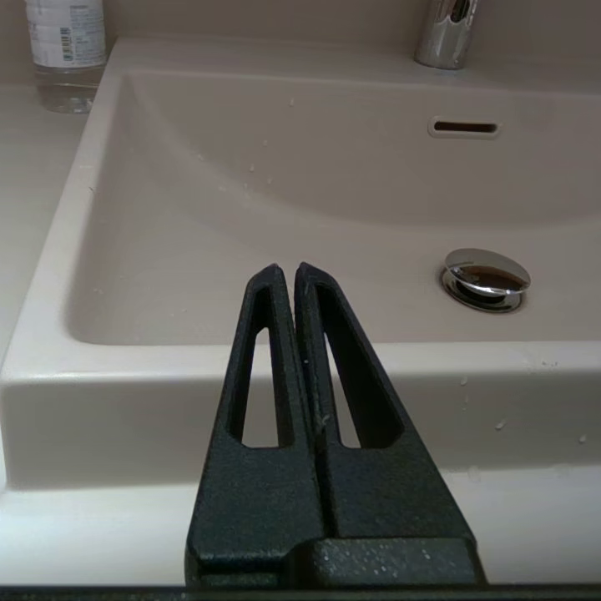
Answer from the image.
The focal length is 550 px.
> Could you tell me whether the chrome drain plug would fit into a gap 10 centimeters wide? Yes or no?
yes
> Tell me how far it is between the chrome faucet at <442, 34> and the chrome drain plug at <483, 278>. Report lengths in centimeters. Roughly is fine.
My estimate is 24 centimeters.
